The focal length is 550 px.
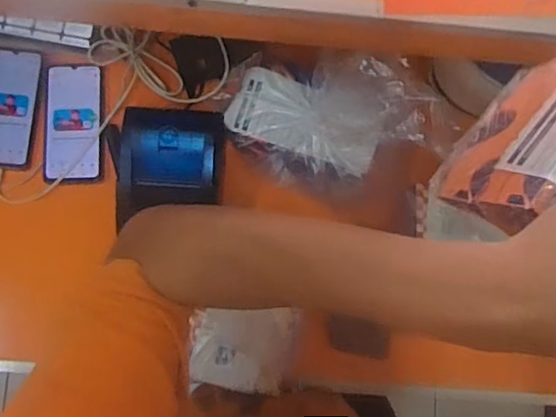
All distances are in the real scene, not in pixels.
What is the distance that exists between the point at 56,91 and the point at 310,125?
37.4 cm

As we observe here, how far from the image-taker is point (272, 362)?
630 millimetres

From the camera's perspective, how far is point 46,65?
768mm

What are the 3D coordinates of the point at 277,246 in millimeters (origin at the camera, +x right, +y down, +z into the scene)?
(0, 22, 322)

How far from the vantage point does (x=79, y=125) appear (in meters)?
0.761

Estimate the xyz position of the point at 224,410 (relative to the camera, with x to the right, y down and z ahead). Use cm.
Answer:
(-5.9, 22.4, 60.6)

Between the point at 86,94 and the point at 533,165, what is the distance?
64.2 centimetres

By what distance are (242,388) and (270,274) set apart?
342 millimetres

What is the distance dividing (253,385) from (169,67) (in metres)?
0.432

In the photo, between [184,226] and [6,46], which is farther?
[6,46]

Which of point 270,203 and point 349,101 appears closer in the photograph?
point 349,101

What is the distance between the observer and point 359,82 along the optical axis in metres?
0.619

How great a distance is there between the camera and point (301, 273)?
0.318 m

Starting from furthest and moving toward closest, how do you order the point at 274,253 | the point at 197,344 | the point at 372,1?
1. the point at 197,344
2. the point at 372,1
3. the point at 274,253

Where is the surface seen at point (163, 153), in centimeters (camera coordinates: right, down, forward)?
(-13.9, -6.6, 66.4)

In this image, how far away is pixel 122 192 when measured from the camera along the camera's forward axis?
668 millimetres

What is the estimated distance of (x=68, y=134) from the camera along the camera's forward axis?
0.761m

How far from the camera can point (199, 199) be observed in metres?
0.682

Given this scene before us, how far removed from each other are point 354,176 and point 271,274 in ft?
1.196

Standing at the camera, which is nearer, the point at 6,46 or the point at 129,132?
the point at 129,132

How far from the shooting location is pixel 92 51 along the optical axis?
73.9cm

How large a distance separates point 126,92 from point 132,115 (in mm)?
121

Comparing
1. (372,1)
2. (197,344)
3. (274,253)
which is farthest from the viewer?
(197,344)
